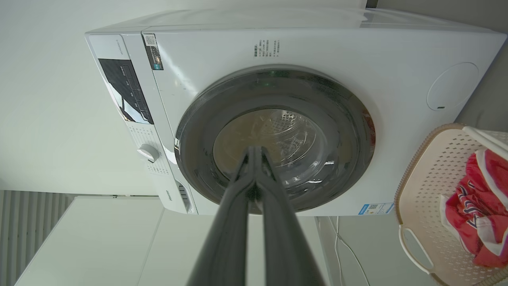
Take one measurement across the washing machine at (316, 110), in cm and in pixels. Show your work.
Actual size ≈ 80.2 cm
Opposite edges: (118, 109), (458, 112)
Apparent size = √((458 - 118)² + (112 - 109)²) = 340 px
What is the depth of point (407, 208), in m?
0.494
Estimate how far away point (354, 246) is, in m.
1.029
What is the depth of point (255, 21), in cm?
41.0
